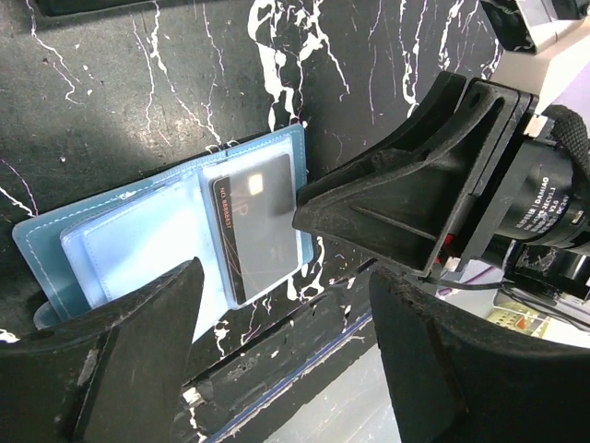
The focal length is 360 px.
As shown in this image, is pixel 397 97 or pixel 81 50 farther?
pixel 397 97

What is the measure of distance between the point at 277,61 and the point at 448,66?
0.19 m

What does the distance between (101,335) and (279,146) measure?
0.15 metres

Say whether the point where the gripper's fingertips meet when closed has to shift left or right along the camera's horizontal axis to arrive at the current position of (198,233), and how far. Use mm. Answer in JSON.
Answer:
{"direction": "left", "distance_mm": 46}

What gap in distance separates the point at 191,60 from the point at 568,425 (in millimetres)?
178

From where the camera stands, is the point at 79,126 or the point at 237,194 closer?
the point at 79,126

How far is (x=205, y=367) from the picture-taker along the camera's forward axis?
246mm

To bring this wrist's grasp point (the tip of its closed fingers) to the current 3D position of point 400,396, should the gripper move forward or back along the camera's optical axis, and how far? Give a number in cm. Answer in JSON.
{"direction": "back", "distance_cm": 4.5}

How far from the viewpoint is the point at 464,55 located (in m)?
0.33

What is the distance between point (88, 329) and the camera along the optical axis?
0.256 feet

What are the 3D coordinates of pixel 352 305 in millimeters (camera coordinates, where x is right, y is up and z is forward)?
(63, -79, 353)

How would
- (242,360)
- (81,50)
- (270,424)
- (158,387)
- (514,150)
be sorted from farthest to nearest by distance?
(270,424) > (242,360) > (514,150) > (81,50) > (158,387)

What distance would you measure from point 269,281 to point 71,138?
0.14m

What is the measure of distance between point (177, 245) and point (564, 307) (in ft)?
2.53

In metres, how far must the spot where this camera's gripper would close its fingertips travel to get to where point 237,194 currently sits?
0.07

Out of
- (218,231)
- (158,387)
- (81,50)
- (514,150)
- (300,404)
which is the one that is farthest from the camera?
(300,404)

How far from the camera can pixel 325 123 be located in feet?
0.79

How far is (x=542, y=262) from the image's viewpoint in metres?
0.38

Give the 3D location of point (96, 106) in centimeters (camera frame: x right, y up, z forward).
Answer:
(-8.0, 4.9, 14.9)

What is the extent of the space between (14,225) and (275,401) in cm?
25.2

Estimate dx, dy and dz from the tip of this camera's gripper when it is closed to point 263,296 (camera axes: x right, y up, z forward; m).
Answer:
(-0.016, -0.033, 0.110)

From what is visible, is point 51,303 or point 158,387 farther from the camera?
point 51,303

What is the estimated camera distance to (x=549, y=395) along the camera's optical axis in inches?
1.96

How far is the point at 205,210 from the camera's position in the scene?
18.9cm

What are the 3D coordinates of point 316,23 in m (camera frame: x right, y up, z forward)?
(0.016, 0.115, 0.207)

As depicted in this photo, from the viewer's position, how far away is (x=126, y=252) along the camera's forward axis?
16.4 cm

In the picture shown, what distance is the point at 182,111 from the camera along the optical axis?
17.3 centimetres
